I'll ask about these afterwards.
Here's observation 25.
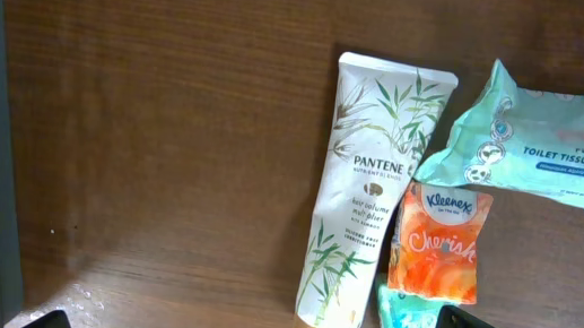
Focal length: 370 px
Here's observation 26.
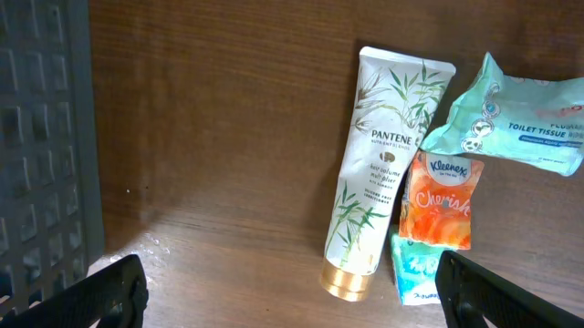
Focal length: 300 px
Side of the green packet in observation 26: right.
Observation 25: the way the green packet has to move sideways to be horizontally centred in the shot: left.
